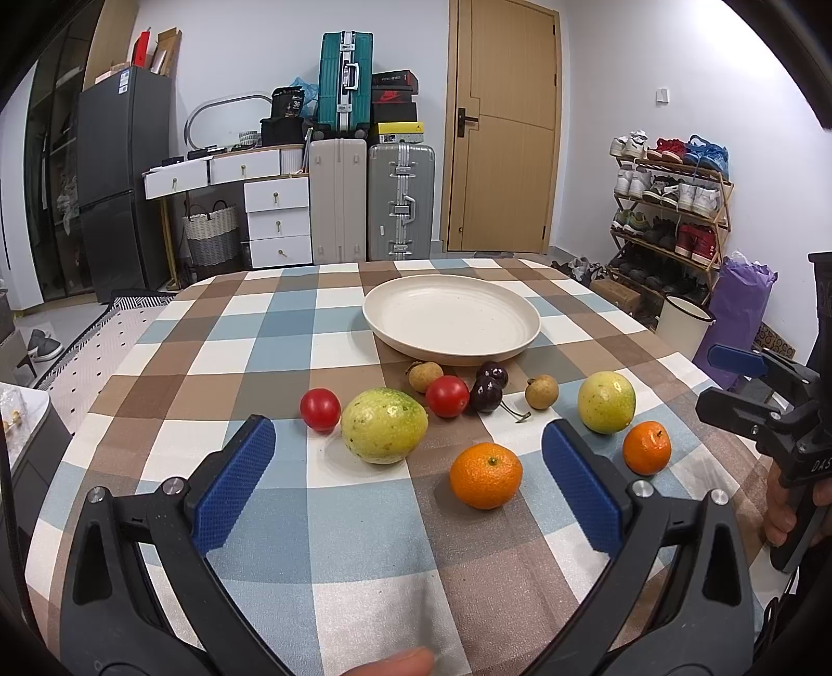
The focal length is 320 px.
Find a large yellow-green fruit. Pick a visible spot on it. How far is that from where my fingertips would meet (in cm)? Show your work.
Where the fingertips would meet: at (406, 409), depth ≈ 13.1 cm
Large yellow-green fruit: at (382, 423), depth ≈ 17.3 cm
Ahead = object depth − fingertip depth = 17.3 − 13.1 = 4.2 cm
Right of the fingertips ≈ -1.3 cm
Down from the fingertips ≈ 1.9 cm
Total distance = √(ahead² + right² + down²) = √(4.2² + (-1.3)² + 1.9²) = 4.8 cm
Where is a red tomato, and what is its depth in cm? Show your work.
Location: (446, 395)
Edges: (433, 381), (462, 410)
Size in pixels = √((462 − 433)² + (410 − 381)²) = 41 px
Actual size ≈ 3.1 cm
Distance = focal length × actual size ÷ size in pixels = 320 × 3.1 ÷ 41 = 24.2 cm
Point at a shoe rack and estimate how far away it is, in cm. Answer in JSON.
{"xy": [671, 215], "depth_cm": 112.9}
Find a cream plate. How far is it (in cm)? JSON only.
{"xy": [452, 320], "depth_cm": 36.9}
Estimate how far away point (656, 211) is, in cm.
123.3
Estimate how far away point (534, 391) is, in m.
0.234
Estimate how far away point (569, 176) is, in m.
2.058
